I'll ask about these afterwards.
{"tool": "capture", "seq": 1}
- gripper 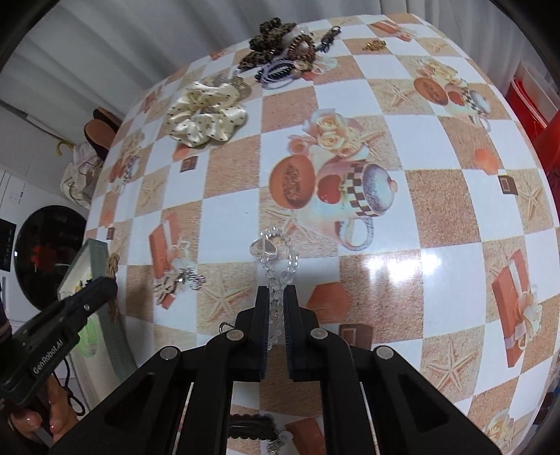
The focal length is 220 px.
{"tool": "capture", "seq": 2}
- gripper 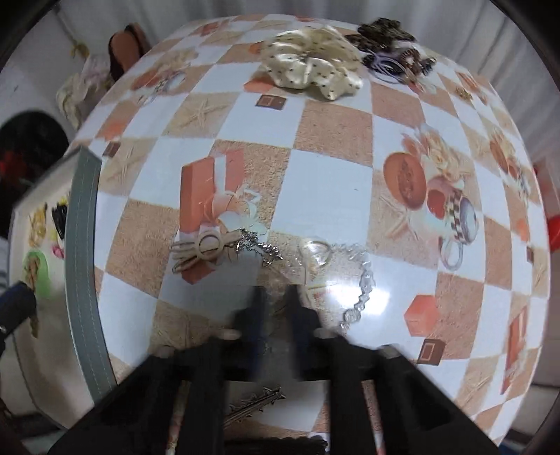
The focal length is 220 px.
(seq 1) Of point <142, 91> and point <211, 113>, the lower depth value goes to point <211, 113>.
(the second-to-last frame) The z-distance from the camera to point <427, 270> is 0.13 m.
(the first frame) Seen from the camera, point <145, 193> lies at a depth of 0.26 m.
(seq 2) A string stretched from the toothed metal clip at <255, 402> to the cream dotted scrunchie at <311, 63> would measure 0.27 m.
